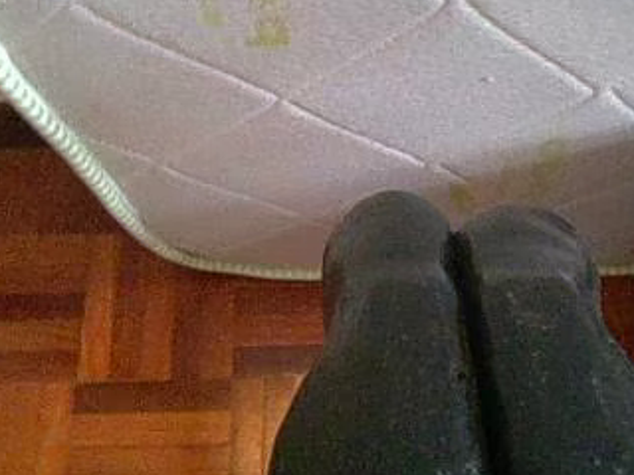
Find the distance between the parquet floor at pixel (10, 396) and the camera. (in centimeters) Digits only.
68.7
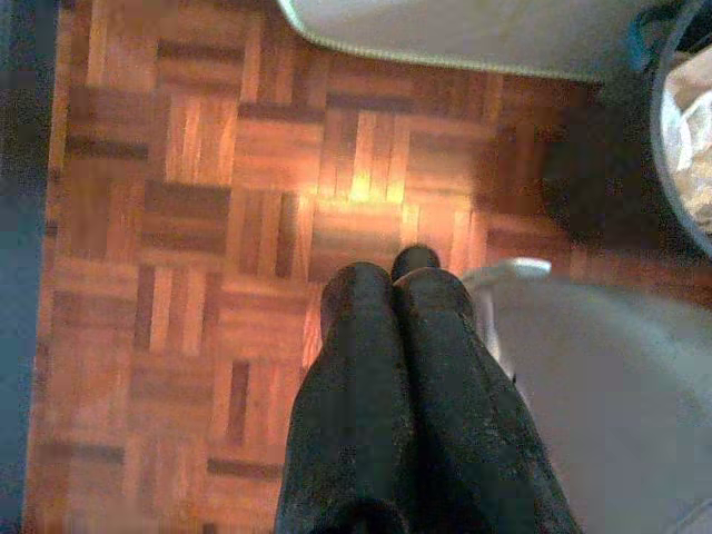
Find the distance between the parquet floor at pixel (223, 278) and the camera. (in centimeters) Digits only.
65.4
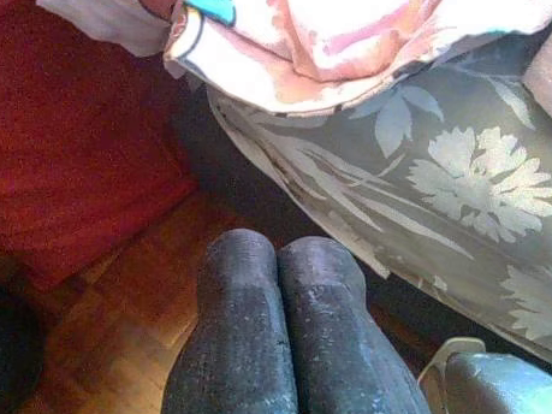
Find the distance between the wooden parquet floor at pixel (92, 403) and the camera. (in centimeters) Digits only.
71.8
